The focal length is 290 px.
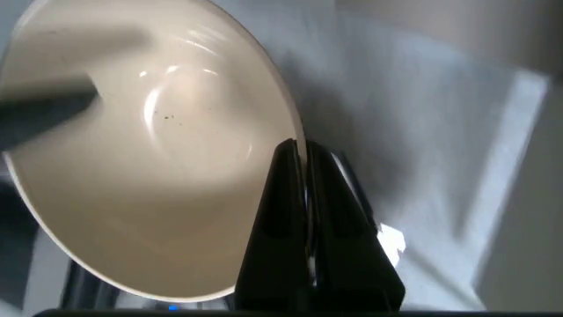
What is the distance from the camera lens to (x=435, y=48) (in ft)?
2.031

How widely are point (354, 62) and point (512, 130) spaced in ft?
1.176

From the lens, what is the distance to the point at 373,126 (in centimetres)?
66.7

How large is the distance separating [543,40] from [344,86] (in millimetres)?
345

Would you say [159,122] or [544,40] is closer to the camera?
[159,122]

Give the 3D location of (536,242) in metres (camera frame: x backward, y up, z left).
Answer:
(-0.428, -0.125, -0.379)

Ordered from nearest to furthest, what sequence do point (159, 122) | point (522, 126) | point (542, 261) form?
1. point (159, 122)
2. point (542, 261)
3. point (522, 126)

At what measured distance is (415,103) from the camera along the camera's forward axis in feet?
2.103

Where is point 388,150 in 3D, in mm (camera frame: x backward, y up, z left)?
(-666, 19, -248)

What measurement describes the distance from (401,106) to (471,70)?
0.155 m

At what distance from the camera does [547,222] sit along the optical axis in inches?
16.44

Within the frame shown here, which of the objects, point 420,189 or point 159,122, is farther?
point 420,189

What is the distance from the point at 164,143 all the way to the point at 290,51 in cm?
56.0

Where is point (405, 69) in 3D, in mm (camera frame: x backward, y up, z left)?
(-636, 196, -274)

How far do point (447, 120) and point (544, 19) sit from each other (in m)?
0.224

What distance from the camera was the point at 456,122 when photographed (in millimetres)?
628

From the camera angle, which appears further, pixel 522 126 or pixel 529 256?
pixel 522 126

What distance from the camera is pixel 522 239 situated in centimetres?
46.0

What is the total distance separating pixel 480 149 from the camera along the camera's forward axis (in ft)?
2.043

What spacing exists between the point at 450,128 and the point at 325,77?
298 millimetres

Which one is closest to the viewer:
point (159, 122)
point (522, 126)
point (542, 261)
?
point (159, 122)

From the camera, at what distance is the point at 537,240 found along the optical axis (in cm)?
42.5

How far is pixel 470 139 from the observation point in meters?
0.626
